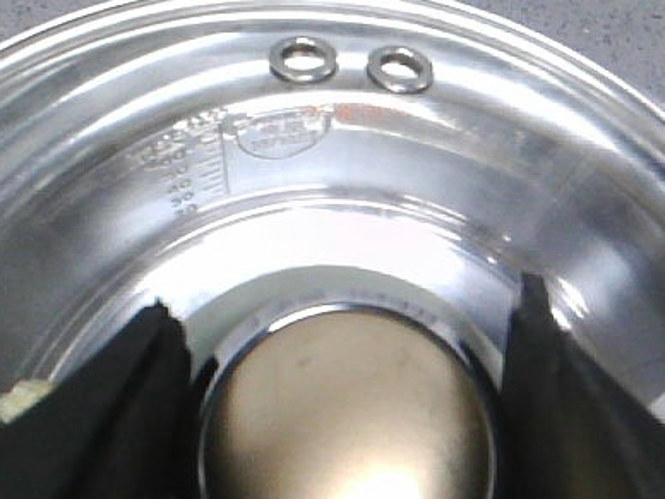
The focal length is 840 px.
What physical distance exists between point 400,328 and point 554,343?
0.065 feet

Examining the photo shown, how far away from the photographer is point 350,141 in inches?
8.35

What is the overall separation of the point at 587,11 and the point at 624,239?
219 mm

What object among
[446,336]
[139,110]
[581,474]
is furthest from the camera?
[139,110]

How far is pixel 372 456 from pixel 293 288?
120 mm

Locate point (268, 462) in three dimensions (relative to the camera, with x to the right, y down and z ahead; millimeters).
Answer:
(-8, 26, 106)

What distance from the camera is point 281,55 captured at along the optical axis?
200mm

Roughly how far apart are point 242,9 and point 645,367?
13.3 cm

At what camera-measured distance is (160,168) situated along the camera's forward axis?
0.680ft

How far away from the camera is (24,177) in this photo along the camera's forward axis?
0.636 ft

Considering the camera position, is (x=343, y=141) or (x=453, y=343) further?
(x=343, y=141)

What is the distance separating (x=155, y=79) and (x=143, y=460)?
119mm

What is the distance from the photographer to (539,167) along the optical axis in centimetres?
20.9

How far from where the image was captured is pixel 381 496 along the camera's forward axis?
10.5 centimetres

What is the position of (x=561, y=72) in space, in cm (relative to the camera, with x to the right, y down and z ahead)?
(5.6, -4.3, 20.1)

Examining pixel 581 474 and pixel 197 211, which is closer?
pixel 581 474

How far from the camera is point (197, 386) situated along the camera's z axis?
0.115 m

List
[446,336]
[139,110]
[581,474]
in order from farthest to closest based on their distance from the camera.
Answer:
1. [139,110]
2. [446,336]
3. [581,474]

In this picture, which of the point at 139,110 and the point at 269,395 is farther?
the point at 139,110

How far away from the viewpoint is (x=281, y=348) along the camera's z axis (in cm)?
11.1

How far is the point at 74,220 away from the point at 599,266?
0.428 feet

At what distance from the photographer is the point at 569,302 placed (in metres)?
0.220

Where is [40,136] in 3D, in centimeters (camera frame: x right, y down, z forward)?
(-6.6, -2.6, 19.3)
